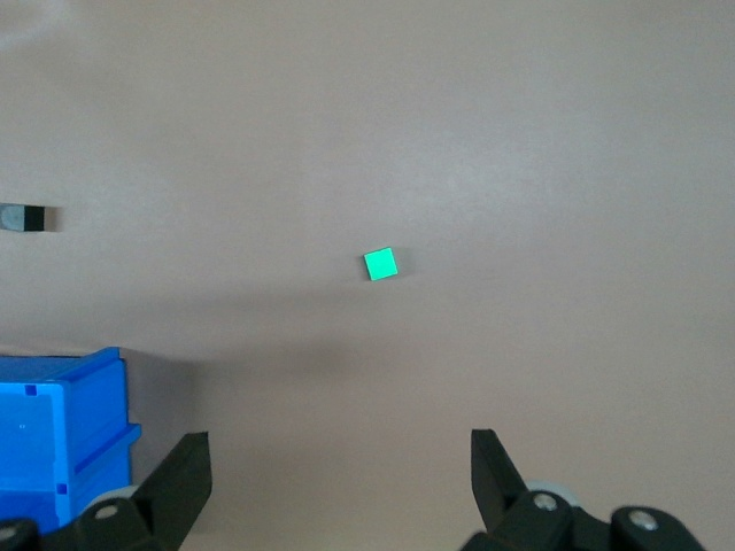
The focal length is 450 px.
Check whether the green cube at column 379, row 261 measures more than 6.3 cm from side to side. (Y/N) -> N
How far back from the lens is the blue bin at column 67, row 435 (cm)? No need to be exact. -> ~50 cm
